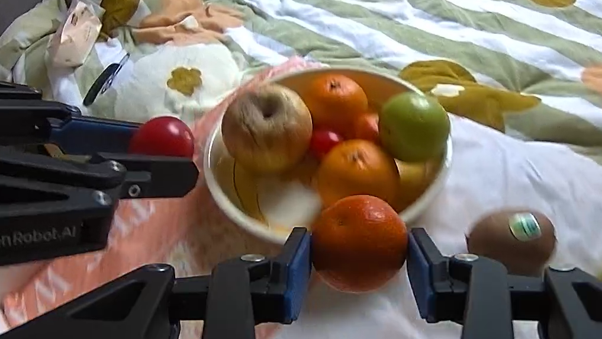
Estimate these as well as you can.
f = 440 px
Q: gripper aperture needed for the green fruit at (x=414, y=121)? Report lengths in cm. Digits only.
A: 5
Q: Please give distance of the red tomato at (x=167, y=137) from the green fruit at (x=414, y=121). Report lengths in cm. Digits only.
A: 18
